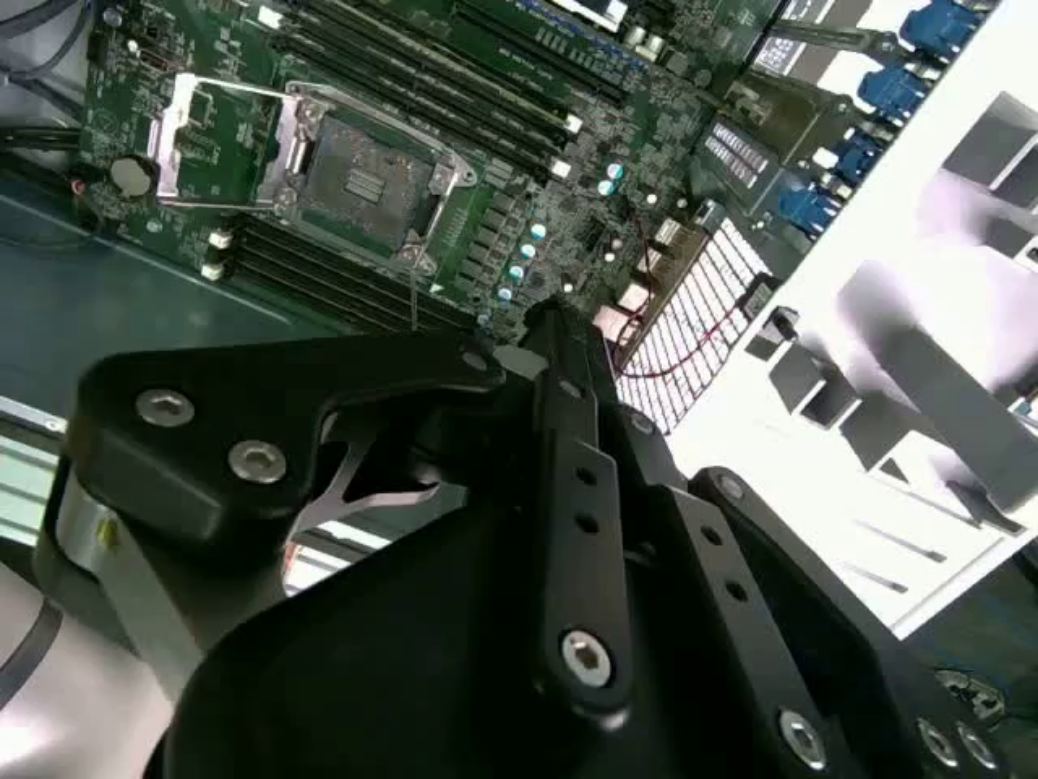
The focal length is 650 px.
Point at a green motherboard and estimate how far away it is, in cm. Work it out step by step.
Pixel: (368, 163)
Endpoints: (85, 170), (688, 170)
Size in pixels = 688 - 85 = 603 px
True size ~ 31.7 cm
Distance from the camera = focal length * true size / size in pixels = 650 * 31.7 / 603 = 34.2 cm
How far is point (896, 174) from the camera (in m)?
0.181
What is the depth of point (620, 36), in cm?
24.8
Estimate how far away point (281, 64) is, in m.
0.309
